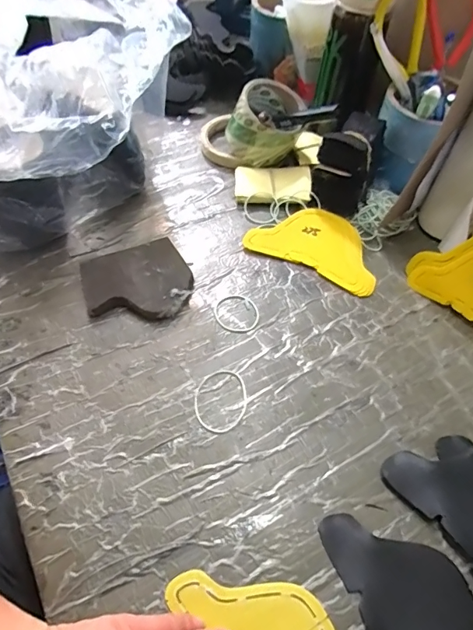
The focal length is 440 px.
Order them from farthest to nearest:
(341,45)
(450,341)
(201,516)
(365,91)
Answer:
(365,91) > (341,45) > (450,341) > (201,516)

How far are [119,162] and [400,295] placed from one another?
0.347 meters

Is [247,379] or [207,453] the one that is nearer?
[207,453]

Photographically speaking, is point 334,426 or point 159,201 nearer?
point 334,426

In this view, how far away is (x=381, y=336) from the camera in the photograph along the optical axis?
1.447ft

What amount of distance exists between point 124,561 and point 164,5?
43.1 centimetres

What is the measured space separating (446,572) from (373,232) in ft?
1.125

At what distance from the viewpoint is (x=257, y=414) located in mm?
390

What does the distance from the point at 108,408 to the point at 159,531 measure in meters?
0.113

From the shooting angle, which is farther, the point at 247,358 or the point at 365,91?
the point at 365,91

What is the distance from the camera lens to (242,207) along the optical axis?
1.744 ft

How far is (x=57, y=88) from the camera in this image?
37.4cm

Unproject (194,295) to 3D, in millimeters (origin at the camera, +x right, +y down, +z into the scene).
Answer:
(-43, -20, 456)

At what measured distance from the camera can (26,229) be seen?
475mm

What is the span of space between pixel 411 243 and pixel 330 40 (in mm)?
256

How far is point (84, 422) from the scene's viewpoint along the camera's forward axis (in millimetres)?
379

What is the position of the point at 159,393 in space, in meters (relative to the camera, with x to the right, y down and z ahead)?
(-0.070, 0.072, 0.399)

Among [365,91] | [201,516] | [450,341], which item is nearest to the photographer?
[201,516]

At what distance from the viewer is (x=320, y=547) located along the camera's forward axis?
1.095 feet

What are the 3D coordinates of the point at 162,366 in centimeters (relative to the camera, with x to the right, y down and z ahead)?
(-7.0, 4.9, 41.4)

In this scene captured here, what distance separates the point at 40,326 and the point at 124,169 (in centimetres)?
20.5

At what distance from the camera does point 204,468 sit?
14.31 inches

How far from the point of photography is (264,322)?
446 millimetres
